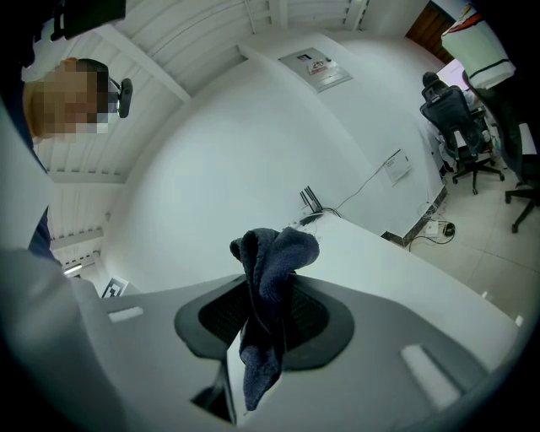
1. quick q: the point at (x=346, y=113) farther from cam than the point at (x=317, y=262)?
yes
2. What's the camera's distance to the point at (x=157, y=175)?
1.31 m
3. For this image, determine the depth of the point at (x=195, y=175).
1.24 m
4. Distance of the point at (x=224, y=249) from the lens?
1.29 m
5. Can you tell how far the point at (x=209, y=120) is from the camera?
1.15 m
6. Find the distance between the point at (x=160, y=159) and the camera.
1.28 m
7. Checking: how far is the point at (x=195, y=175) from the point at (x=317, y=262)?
1.39 m
